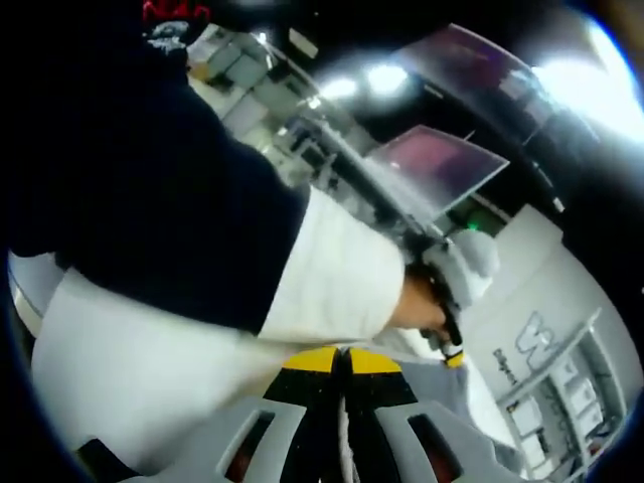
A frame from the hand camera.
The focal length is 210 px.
> Which of the spot at pixel <408, 198> and the spot at pixel <500, 273> is at the greater distance from the camera?
1: the spot at pixel <500, 273> 2: the spot at pixel <408, 198>
1
> Estimate depth: the spot at pixel <494, 161>.
1: 32 cm 2: 9 cm 3: 16 cm
1
> Compute the norm of the vector from the spot at pixel <500, 273> to the spot at pixel <488, 326>.
1: 69 cm 2: 388 cm 3: 122 cm 4: 218 cm
1
